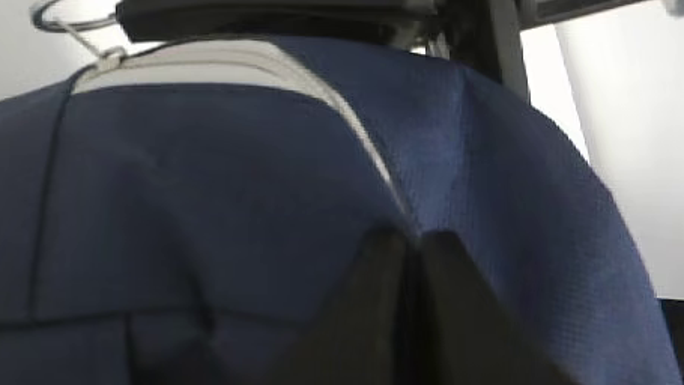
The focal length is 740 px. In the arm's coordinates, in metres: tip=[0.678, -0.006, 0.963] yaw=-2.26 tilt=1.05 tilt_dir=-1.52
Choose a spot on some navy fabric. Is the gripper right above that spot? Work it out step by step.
Navy fabric: at (490, 172)
Going straight down, the gripper lands: left of the picture
Offset right in the picture ≈ 0.015 m
Offset up in the picture ≈ 0.024 m
Picture right, in the arm's axes = (cos(yaw), sin(yaw)) = (cos(-2.26), sin(-2.26)) = (-0.636, -0.772)
Picture up, in the arm's axes = (-sin(yaw), cos(yaw)) = (0.772, -0.636)
Move = offset right × picture right + offset up × picture up = 0.015 × (-0.636, -0.772) + 0.024 × (0.772, -0.636) = (0.009, -0.027) m
Goal = tip + move = (0.678, -0.006) + (0.009, -0.027) = (0.687, -0.033) m
Distance to move = √(0.009² + (-0.027)²) = 0.028 m
Lined up (within 0.02 m)? 0.028 ≥ 0.02, so no
